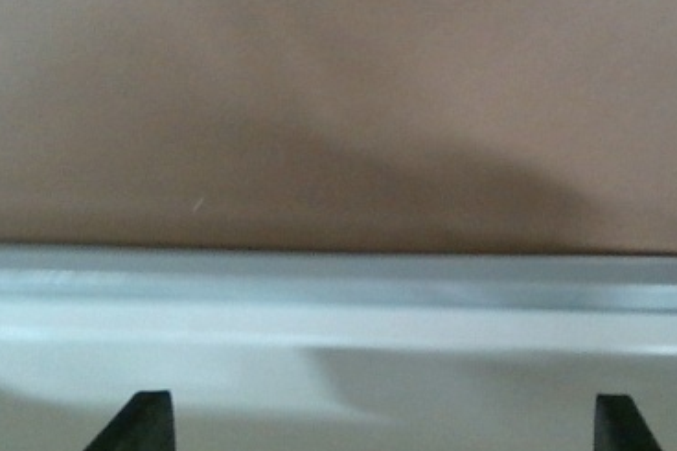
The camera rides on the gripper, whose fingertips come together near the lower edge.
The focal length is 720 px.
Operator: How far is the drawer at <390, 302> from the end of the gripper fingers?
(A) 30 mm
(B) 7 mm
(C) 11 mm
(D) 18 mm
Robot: A
